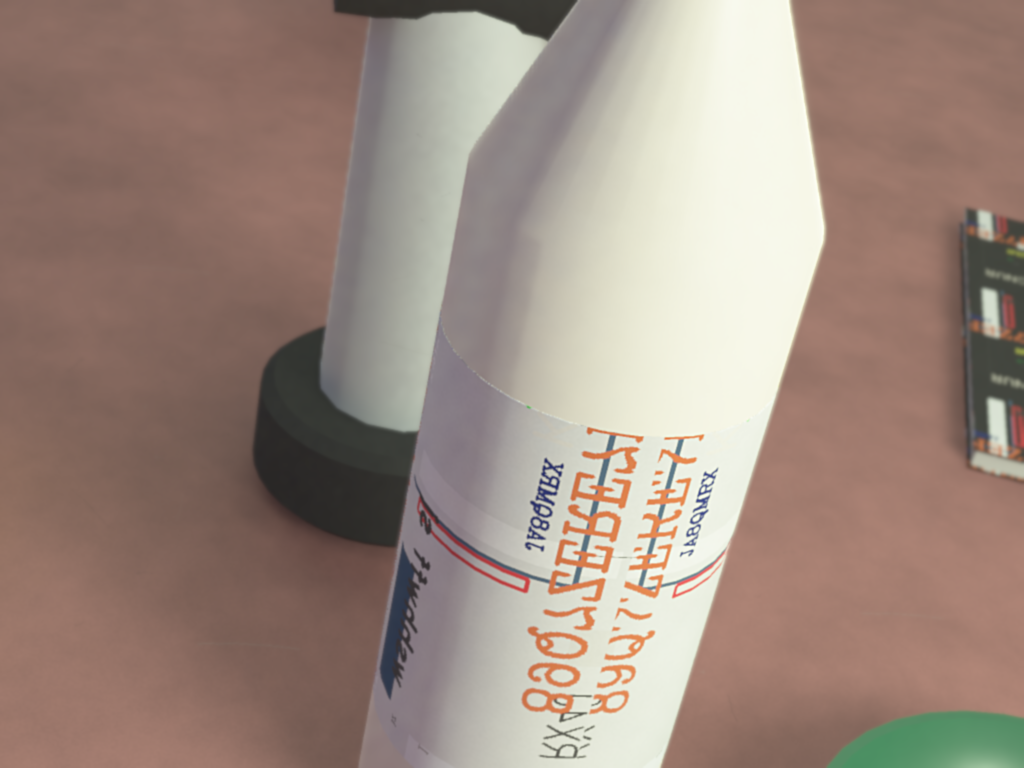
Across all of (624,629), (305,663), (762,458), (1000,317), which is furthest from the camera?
(1000,317)

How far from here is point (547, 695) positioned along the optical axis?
385 mm

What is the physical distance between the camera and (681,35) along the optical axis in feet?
1.05

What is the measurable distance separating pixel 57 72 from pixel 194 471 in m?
0.31

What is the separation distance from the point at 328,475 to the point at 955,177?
470 millimetres

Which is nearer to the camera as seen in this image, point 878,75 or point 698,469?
point 698,469

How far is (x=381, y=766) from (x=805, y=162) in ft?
0.61

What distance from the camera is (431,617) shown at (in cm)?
39.1

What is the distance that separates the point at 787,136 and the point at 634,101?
1.29 inches

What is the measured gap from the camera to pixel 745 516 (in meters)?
0.59

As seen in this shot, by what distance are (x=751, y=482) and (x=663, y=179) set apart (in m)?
0.30

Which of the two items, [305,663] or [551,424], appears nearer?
[551,424]

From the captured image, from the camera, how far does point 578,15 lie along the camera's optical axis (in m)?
0.34

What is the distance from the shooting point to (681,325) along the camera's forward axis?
13.17 inches

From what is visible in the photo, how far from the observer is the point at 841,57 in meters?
1.00

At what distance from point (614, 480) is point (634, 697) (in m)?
0.07

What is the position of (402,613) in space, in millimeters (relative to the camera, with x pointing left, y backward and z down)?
(26, -403, 54)

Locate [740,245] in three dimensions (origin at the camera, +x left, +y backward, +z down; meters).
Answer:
(-0.044, -0.331, -0.027)

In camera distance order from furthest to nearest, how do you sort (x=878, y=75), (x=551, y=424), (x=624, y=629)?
(x=878, y=75), (x=624, y=629), (x=551, y=424)

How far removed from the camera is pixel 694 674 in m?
0.52

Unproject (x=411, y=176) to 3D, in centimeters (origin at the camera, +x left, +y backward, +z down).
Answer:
(2.9, -49.3, -5.9)

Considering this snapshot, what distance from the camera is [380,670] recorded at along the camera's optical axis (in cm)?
42.2

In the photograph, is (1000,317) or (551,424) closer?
(551,424)
